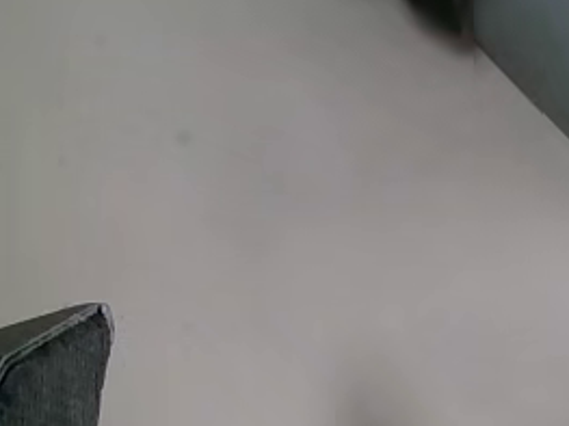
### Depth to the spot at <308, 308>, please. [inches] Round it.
8

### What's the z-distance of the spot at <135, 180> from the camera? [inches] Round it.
9

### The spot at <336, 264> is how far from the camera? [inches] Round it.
8

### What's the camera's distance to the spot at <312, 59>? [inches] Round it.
10

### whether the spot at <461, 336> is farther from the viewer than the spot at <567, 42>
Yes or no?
no

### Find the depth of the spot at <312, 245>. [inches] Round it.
8

